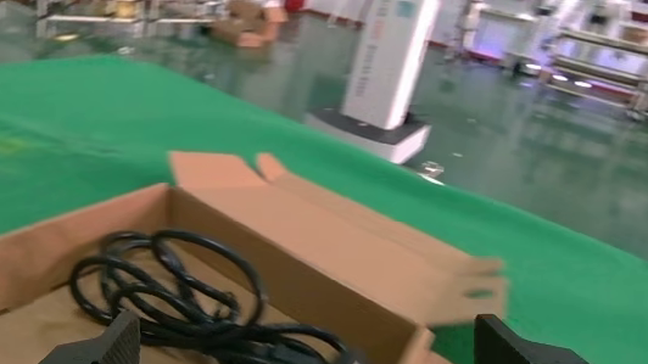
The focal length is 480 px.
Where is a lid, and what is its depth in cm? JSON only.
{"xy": [426, 281], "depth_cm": 41.5}
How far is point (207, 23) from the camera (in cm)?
522.3
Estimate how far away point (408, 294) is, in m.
0.370
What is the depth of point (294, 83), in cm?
395.0
